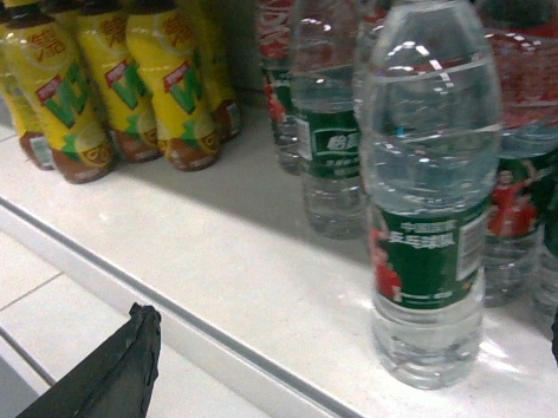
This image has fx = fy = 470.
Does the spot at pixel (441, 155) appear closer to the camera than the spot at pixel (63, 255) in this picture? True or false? True
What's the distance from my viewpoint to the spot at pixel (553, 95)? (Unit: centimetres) 22.4cm
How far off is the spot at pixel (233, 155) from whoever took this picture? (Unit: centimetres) 55.6cm
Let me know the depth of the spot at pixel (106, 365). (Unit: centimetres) 8.1cm
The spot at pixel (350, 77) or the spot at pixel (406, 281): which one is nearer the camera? The spot at pixel (406, 281)
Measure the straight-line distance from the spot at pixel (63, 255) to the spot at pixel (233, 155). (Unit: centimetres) 20.9cm
